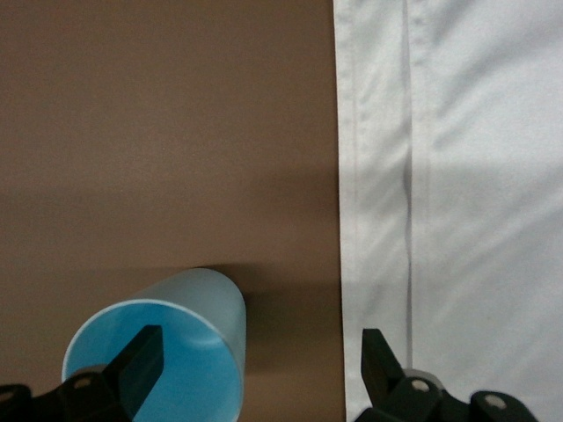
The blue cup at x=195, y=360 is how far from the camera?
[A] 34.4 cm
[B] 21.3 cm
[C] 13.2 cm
[B] 21.3 cm
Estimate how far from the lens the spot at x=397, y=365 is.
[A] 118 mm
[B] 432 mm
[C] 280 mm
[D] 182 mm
[A] 118 mm
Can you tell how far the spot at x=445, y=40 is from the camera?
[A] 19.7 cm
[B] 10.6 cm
[A] 19.7 cm
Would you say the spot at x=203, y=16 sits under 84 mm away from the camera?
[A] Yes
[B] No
[B] No
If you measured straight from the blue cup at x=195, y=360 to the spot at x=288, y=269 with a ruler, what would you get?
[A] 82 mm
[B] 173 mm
[A] 82 mm
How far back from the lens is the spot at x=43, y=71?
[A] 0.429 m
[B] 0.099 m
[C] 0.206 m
[C] 0.206 m
